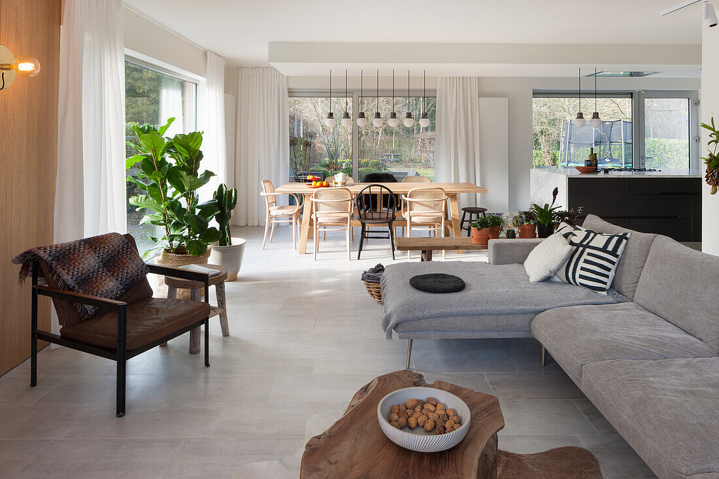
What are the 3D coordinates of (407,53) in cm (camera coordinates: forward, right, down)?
(714, 61, -238)

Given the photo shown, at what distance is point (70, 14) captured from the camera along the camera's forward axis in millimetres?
3705

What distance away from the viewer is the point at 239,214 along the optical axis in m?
9.42

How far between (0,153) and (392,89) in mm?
6955

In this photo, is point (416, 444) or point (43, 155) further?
point (43, 155)

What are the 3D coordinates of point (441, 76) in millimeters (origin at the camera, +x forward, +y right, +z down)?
(9070, 1328, -2635)

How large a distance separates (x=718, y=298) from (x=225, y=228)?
401cm

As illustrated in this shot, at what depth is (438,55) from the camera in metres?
7.14

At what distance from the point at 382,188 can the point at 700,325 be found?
198 inches

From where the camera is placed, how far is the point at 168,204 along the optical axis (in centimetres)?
466

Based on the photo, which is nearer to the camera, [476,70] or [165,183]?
[165,183]

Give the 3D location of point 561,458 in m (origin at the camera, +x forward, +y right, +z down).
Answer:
(2.26, 0.82, 0.88)

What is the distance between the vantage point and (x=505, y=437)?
2439mm

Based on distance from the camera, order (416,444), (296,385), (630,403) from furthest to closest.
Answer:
1. (296,385)
2. (630,403)
3. (416,444)

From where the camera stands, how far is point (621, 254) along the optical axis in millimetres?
3297

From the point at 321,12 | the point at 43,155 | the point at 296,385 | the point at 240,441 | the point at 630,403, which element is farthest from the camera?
the point at 321,12

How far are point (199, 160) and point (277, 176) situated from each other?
4.48 metres

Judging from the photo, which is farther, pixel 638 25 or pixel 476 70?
pixel 476 70

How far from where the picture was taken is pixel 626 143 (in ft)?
31.0

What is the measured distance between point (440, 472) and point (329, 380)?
1590mm

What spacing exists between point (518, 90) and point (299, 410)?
7932 millimetres

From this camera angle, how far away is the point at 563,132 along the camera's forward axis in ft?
31.0

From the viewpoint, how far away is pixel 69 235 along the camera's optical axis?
371cm
